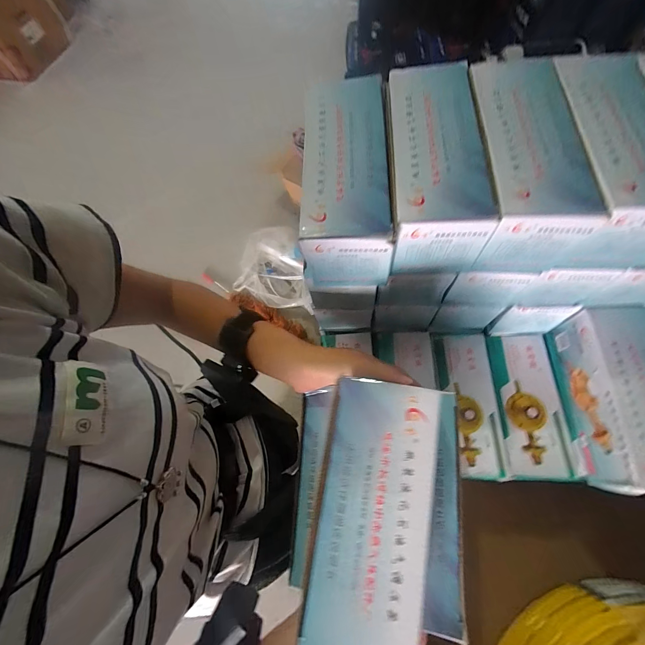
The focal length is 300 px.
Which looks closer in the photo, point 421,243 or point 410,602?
point 410,602

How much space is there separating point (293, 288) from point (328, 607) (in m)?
1.379

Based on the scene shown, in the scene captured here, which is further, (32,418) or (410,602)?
(410,602)

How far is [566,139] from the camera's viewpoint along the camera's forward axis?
0.245 meters

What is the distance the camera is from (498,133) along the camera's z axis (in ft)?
0.829

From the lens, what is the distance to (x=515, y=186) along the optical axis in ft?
0.753

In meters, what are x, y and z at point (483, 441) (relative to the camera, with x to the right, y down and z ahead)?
(0.199, 0.147, 0.370)

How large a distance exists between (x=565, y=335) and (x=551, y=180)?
0.242 m

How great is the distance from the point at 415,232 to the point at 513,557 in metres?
0.525

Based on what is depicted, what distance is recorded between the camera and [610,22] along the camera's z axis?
1.619 ft

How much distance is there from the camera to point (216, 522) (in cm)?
30.6

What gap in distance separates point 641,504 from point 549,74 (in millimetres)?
597

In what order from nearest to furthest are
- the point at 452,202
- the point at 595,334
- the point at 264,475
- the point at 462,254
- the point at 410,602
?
the point at 410,602, the point at 452,202, the point at 462,254, the point at 595,334, the point at 264,475

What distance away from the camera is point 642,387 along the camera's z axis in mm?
309

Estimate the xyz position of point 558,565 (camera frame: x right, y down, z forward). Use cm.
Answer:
(33.7, 34.7, 42.7)

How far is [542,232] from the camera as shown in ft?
0.769

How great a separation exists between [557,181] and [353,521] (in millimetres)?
293

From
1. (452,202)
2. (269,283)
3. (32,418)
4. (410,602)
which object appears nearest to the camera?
(32,418)

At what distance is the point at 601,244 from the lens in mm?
247

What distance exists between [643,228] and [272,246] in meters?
1.427

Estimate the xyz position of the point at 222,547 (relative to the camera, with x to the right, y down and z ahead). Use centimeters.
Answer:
(-11.9, 26.6, 35.4)

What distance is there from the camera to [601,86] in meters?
0.264

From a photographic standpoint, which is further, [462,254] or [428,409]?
[462,254]
